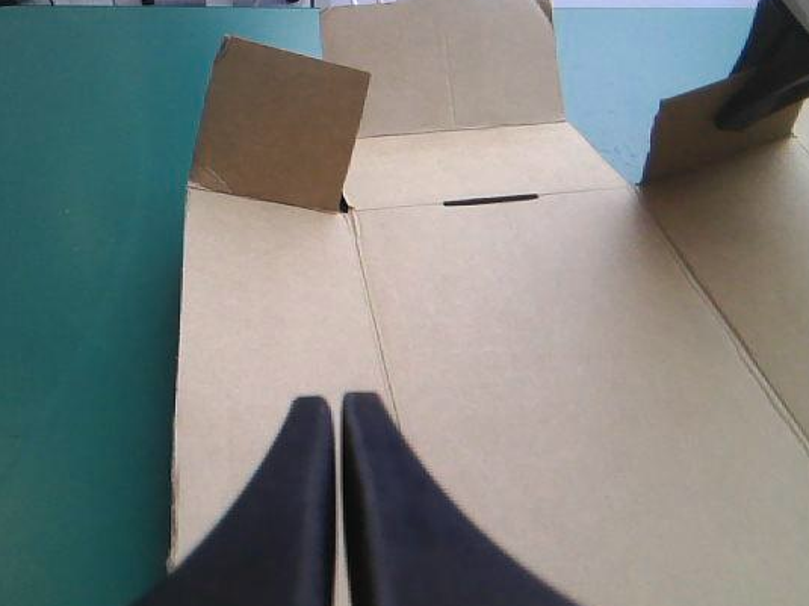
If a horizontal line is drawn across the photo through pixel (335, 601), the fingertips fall above it.
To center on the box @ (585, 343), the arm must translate right.
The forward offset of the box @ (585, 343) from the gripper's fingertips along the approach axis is 8.4in.
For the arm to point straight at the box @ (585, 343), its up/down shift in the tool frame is 3.7in down.
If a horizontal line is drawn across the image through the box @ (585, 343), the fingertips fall below it.
